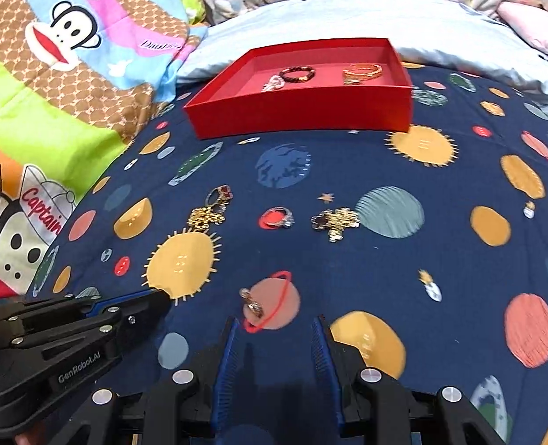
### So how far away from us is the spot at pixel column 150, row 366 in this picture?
around 15.0 cm

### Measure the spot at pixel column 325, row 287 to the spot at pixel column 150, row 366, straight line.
around 12.7 cm

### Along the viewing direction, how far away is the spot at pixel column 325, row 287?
around 16.0 cm

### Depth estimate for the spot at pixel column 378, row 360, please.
around 12.4 cm

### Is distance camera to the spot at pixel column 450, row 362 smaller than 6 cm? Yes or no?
no

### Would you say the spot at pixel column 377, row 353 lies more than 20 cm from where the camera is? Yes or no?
no

